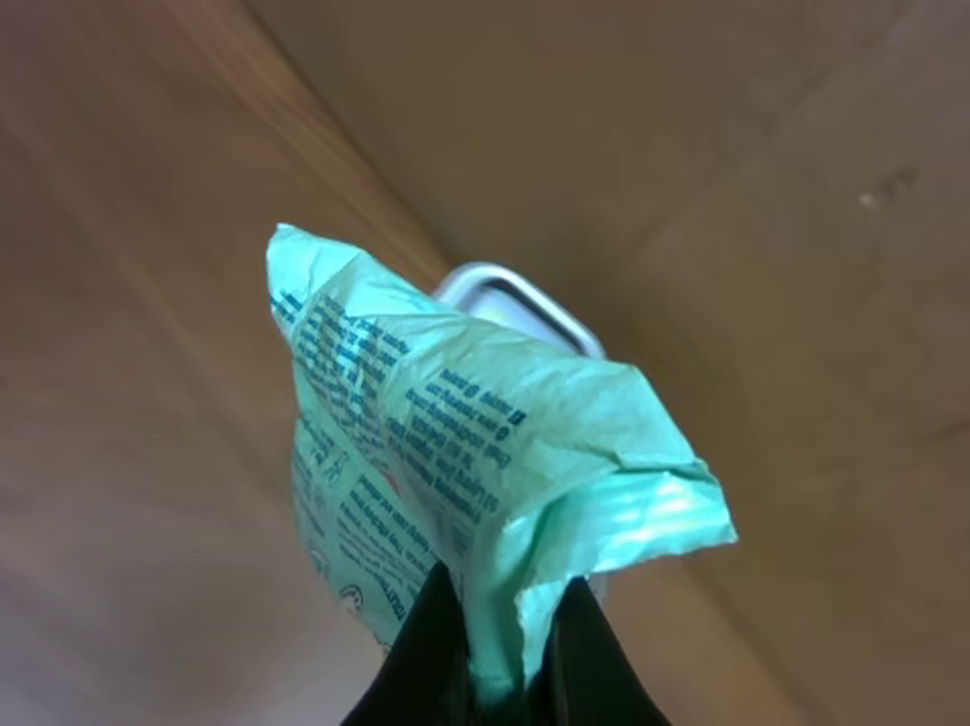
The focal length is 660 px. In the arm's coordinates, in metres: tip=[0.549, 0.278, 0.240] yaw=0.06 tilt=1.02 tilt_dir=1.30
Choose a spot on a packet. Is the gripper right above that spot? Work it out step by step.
Packet: at (463, 473)
Where the gripper would land: (526, 599)
Offset right in the picture: about -0.015 m
Offset up in the picture: about 0.014 m
Picture right, in the arm's axes = (cos(yaw), sin(yaw)) = (cos(0.06), sin(0.06)) = (0.998, 0.060)
Picture up, in the arm's axes = (-sin(yaw), cos(yaw)) = (-0.060, 0.998)
Move = offset right * picture right + offset up * picture up = -0.015 * (0.998, 0.060) + 0.014 * (-0.060, 0.998) = (-0.016, 0.013) m
Target = tip + move = (0.549, 0.278) + (-0.016, 0.013) = (0.533, 0.291) m
Distance to move = sqrt((-0.016)^2 + 0.013^2) = 0.021 m
Lined up (within 0.02 m)? 0.021 >= 0.02, so no
